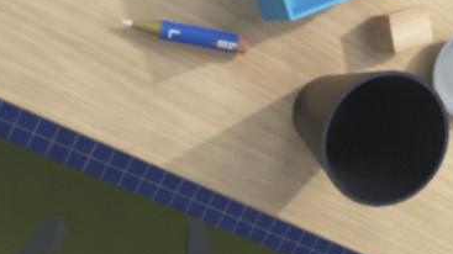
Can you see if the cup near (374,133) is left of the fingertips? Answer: No.
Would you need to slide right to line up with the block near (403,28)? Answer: Yes.
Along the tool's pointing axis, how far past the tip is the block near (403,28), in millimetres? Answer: The block near (403,28) is 221 millimetres ahead.
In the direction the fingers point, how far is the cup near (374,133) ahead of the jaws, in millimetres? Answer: 188 millimetres in the pointing direction.
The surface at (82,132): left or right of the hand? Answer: Left!
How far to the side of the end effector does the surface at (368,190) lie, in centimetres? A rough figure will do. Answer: It's 13 centimetres right.
